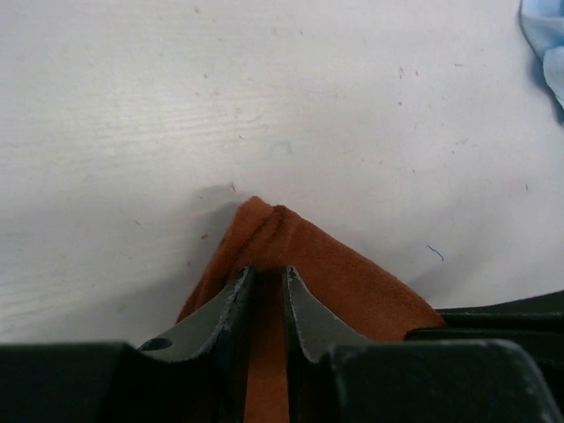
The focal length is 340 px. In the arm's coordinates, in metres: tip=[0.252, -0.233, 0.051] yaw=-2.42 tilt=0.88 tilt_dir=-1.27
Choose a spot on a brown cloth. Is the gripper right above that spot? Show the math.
Brown cloth: pixel (267, 237)
Where the gripper would land: (268, 271)
Offset right in the image ≈ -0.001 m
Offset up in the image ≈ 0.014 m
Image right, in the arm's axes = (cos(yaw), sin(yaw)) = (cos(-2.42), sin(-2.42)) = (-0.751, -0.661)
Image up, in the arm's axes = (-sin(yaw), cos(yaw)) = (0.661, -0.751)
Move = offset right * image right + offset up * image up = -0.001 * (-0.751, -0.661) + 0.014 * (0.661, -0.751) = (0.010, -0.010) m
Target = tip + move = (0.252, -0.233) + (0.010, -0.010) = (0.262, -0.243) m
Length of the move = sqrt(0.010^2 + (-0.010)^2) = 0.014 m
Lined up (within 0.02 m)? 0.014 < 0.02, so yes
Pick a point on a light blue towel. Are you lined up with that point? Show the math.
Light blue towel: pixel (541, 15)
Where the gripper would land: (268, 271)
Offset right in the image ≈ 0.274 m
Offset up in the image ≈ 0.190 m
Image right, in the arm's axes = (cos(yaw), sin(yaw)) = (cos(-2.42), sin(-2.42)) = (-0.751, -0.661)
Image up, in the arm's axes = (-sin(yaw), cos(yaw)) = (0.661, -0.751)
Move = offset right * image right + offset up * image up = 0.274 * (-0.751, -0.661) + 0.190 * (0.661, -0.751) = (-0.080, -0.324) m
Target = tip + move = (0.252, -0.233) + (-0.080, -0.324) = (0.172, -0.557) m
Length of the move = sqrt((-0.080)^2 + (-0.324)^2) = 0.334 m
Lined up (within 0.02 m)? 0.334 >= 0.02, so no
